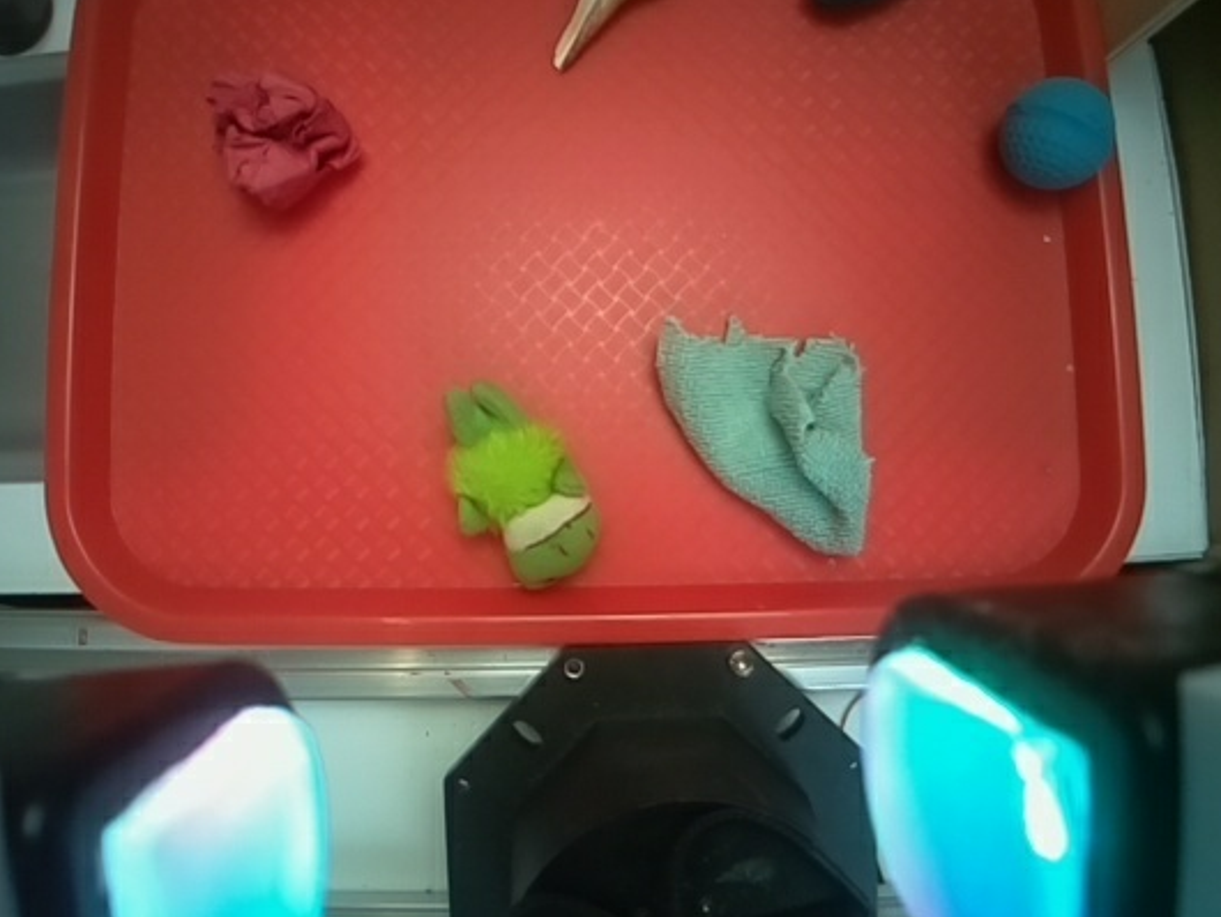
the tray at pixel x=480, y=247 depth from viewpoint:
29 centimetres
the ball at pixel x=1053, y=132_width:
4 centimetres
